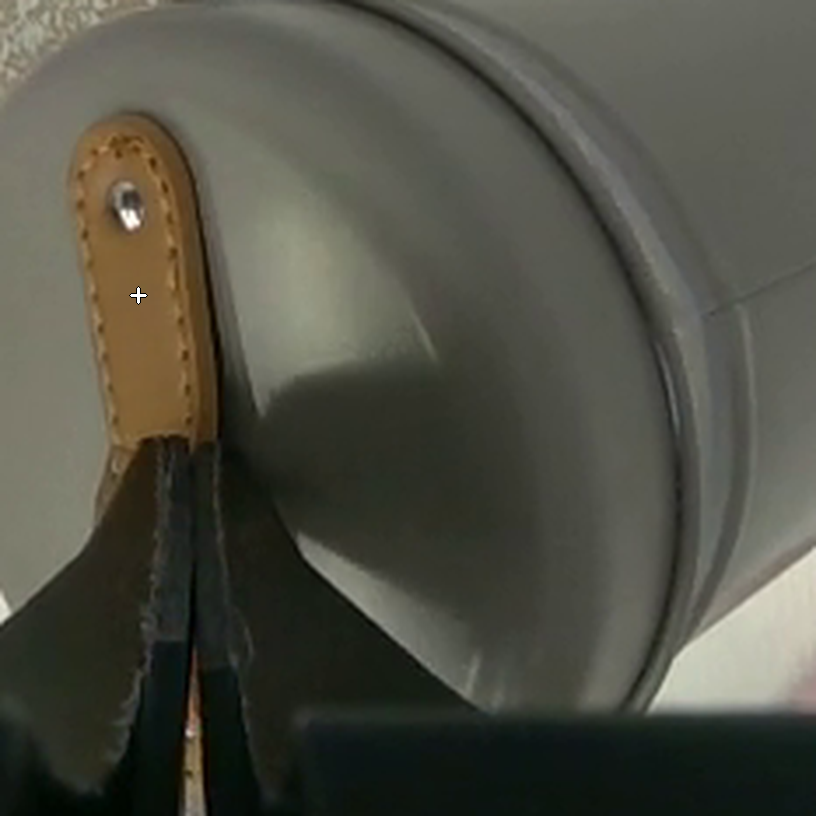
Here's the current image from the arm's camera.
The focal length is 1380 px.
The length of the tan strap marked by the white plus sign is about 3.4 centimeters.
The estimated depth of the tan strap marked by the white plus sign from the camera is 14.2 centimeters.
